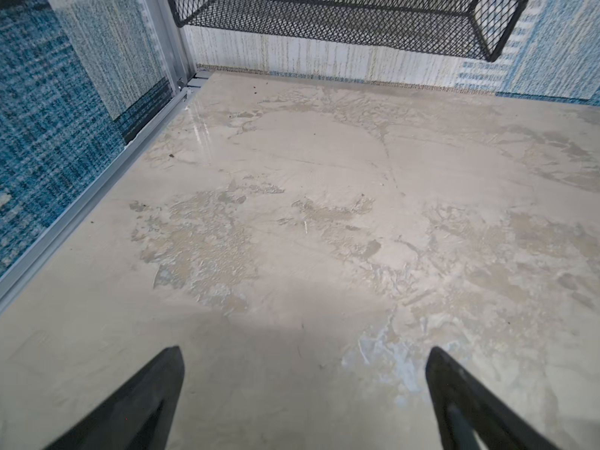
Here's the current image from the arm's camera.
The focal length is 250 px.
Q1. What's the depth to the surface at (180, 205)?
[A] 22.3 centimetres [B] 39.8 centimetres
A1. A

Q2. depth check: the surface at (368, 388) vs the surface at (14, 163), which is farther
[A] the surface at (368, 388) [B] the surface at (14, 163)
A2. B

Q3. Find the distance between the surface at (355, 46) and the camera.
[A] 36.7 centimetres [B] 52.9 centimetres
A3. A

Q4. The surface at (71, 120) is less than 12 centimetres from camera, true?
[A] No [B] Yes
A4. A

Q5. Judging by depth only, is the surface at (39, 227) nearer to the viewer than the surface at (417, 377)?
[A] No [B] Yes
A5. A

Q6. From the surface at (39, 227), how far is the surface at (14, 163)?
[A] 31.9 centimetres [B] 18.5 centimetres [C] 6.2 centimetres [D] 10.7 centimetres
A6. C

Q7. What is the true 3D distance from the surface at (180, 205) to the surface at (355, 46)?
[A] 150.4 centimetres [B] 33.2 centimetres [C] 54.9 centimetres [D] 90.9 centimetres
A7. B

